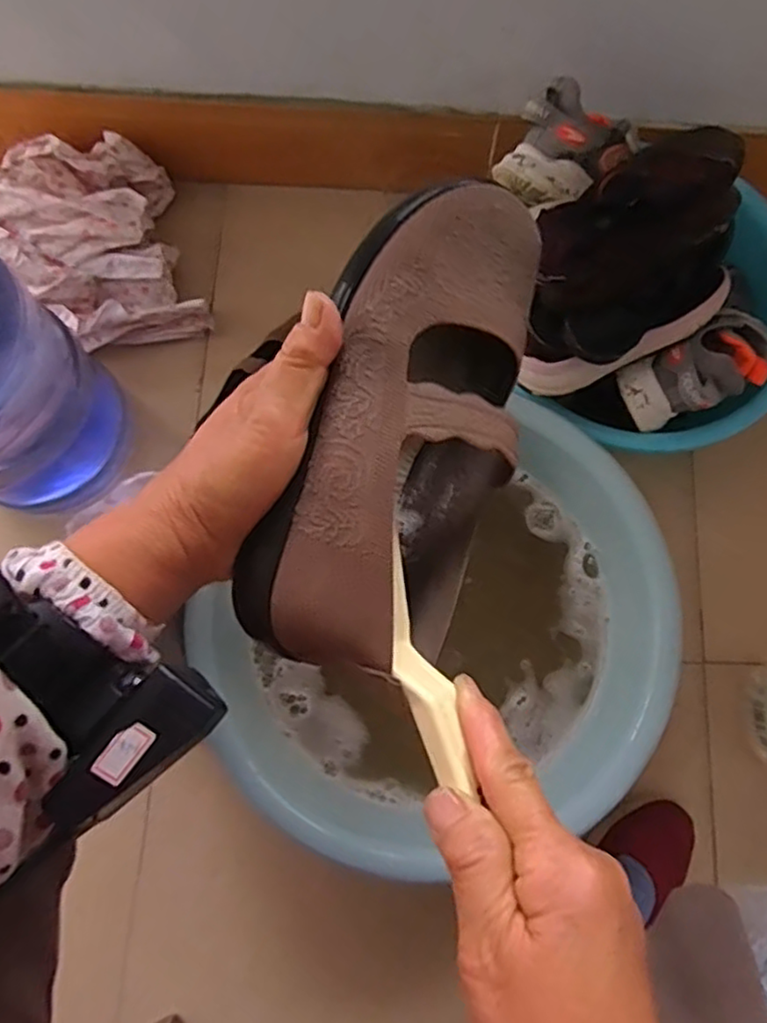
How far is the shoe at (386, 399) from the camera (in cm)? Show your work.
Edges: (494, 183), (318, 664)
Real size across the view ~ 23.7 cm
Apparent size = sqrt((494 - 318)**2 + (664 - 183)**2) = 512 px
Focal length ~ 660 px
Depth = focal length * real size / apparent size = 660 * 23.7 / 512 = 30.6 cm
